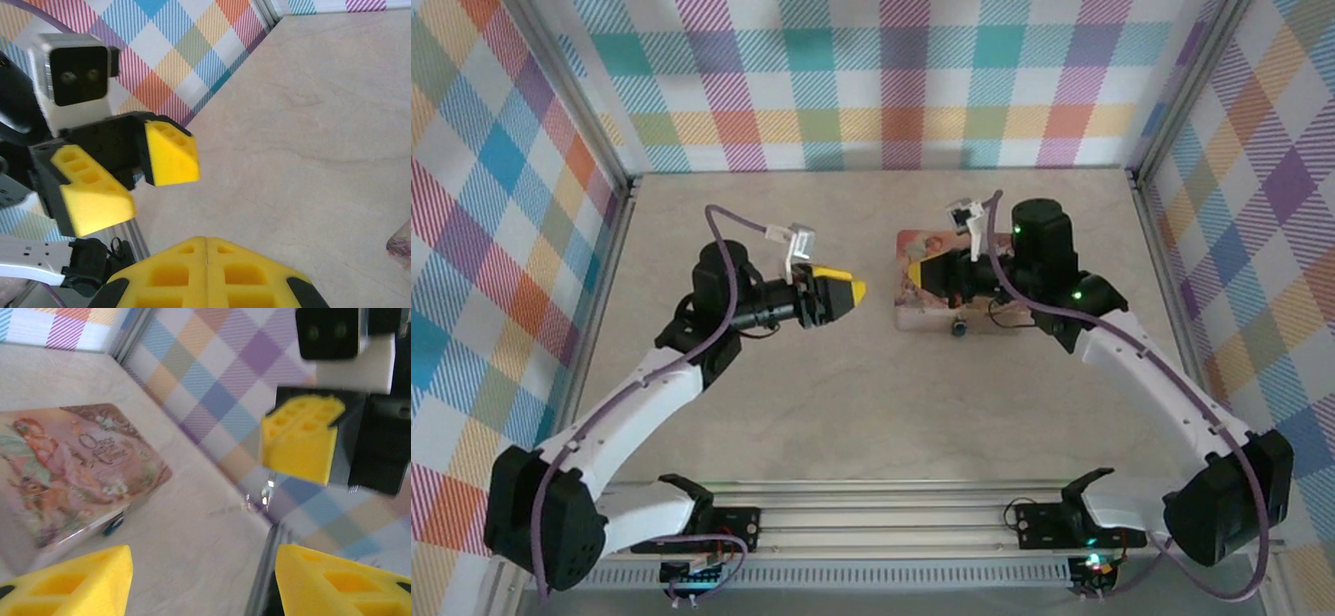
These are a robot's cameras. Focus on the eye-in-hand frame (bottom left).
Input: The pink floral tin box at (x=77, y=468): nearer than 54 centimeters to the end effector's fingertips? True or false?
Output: True.
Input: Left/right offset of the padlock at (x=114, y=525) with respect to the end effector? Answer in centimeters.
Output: 12.4 centimeters left.
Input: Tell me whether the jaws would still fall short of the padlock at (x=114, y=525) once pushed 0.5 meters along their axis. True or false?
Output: False.
